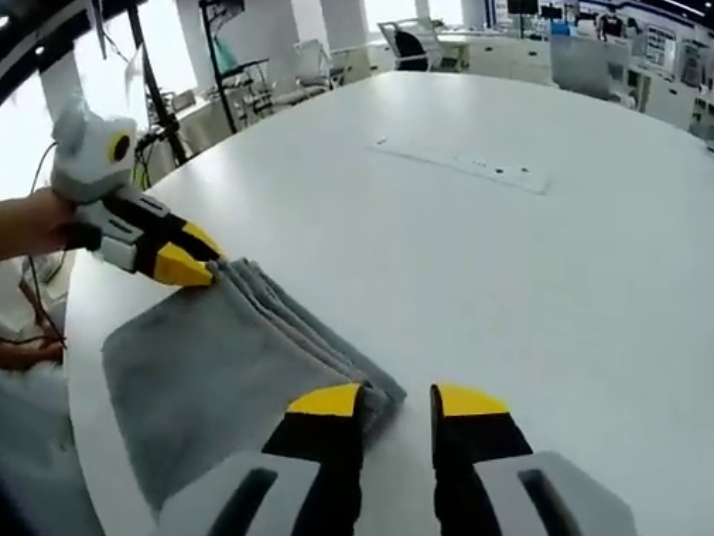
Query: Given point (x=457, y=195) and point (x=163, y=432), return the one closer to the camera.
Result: It looks like point (x=163, y=432) is nearer.
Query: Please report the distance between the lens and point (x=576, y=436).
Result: Close to 4.7 in.
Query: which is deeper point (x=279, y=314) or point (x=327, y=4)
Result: Farther: point (x=327, y=4)
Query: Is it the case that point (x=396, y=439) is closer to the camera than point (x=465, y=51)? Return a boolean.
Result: true
